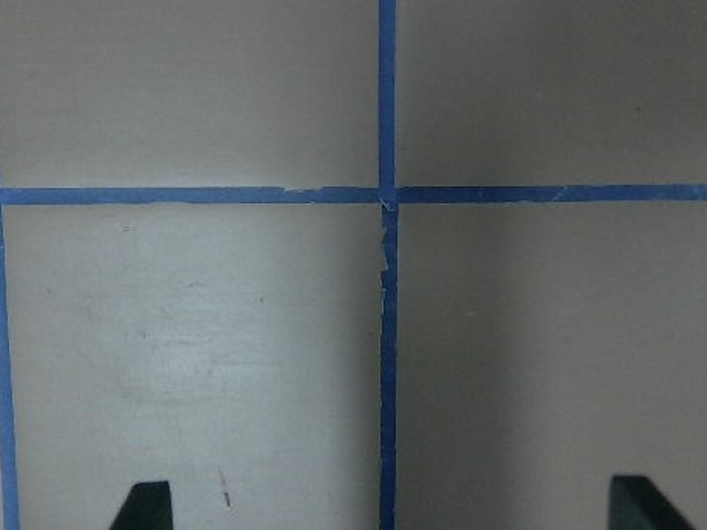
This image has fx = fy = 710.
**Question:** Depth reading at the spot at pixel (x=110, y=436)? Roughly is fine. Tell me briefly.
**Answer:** 45 centimetres or so.

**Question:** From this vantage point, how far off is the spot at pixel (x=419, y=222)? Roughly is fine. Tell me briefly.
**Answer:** Roughly 44 centimetres.

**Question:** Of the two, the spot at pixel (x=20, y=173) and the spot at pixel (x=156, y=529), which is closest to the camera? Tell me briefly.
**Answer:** The spot at pixel (x=156, y=529) is nearer the lens.

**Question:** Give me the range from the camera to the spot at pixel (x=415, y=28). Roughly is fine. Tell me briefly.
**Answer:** Somewhere near 42 centimetres.

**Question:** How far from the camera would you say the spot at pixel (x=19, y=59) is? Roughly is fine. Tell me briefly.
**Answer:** Maybe 41 centimetres.

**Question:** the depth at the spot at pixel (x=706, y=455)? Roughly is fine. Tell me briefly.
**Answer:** About 47 centimetres from the camera.

